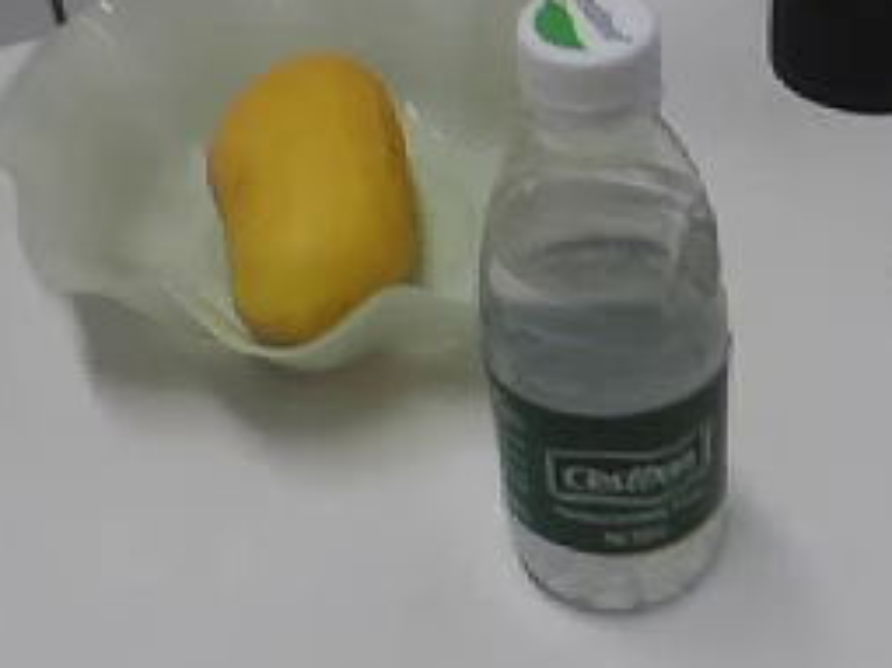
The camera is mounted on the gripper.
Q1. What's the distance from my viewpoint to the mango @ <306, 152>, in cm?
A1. 52.8 cm

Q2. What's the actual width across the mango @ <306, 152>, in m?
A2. 0.059 m

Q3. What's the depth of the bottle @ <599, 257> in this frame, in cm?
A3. 38.7 cm

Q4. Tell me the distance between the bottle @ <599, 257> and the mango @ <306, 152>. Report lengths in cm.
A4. 17.3 cm

